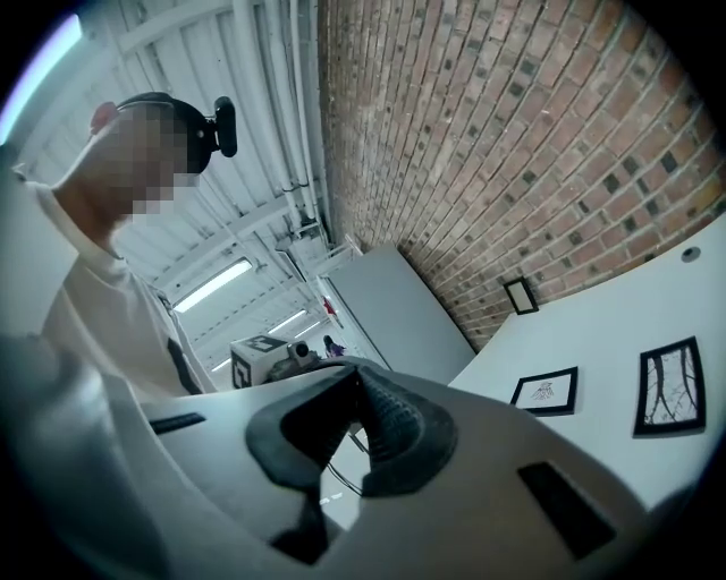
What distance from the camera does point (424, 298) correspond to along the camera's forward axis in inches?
41.01

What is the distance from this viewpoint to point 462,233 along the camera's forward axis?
707mm

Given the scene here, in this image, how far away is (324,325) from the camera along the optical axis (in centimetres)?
493.7

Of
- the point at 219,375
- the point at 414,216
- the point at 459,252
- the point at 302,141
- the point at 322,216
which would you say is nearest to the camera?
the point at 459,252

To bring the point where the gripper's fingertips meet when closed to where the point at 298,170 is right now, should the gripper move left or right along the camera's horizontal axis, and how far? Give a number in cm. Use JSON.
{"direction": "left", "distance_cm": 53.5}

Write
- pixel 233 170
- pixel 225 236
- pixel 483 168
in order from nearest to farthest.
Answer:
pixel 483 168 → pixel 233 170 → pixel 225 236

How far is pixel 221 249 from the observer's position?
171.3cm

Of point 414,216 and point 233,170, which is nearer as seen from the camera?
point 414,216

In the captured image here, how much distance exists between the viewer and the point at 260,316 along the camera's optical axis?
13.113 feet

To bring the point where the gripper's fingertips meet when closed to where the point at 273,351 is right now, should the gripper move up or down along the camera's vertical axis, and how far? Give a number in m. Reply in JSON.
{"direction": "down", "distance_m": 0.026}

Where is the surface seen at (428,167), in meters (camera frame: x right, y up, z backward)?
(0.308, 0.526, -0.653)

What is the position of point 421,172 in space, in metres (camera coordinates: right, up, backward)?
(0.292, 0.527, -0.703)

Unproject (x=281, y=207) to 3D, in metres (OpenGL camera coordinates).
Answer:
(-0.926, 0.911, -1.850)

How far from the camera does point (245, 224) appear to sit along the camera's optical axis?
68.09 inches

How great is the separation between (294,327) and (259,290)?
1.814 m

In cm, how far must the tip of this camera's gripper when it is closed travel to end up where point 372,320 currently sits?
87.7

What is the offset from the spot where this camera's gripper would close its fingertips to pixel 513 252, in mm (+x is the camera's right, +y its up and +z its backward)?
(602, 177, -422)

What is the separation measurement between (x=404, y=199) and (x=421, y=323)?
73.3 cm

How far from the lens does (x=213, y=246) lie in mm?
1623

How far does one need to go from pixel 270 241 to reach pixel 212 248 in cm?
92.0

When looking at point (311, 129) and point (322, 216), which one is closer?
point (311, 129)

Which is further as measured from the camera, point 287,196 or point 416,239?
point 287,196

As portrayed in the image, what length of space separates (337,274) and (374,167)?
0.717 m

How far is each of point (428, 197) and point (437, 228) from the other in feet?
0.536

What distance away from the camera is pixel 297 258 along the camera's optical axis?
2755mm

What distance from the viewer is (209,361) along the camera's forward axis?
3439 mm

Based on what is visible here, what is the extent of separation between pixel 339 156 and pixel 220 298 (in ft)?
10.297
